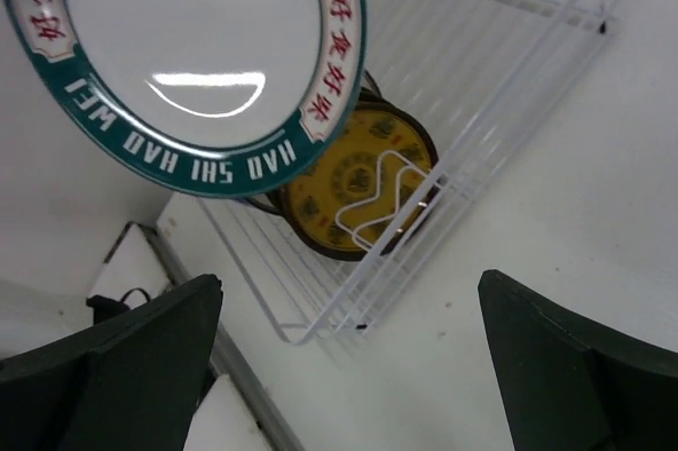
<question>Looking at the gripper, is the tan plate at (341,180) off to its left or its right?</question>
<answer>left</answer>
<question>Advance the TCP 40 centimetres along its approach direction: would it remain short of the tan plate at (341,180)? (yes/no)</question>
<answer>no</answer>
